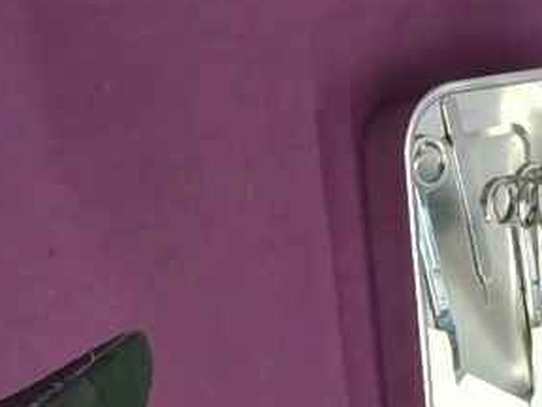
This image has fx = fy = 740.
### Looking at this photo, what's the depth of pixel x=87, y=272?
30.4 cm

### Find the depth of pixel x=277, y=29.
33.1 cm

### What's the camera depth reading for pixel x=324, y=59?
34.5 cm

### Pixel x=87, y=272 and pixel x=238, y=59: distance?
10.9 cm

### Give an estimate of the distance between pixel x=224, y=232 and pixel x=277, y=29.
9.2 cm

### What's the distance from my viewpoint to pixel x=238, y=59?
32.4 cm

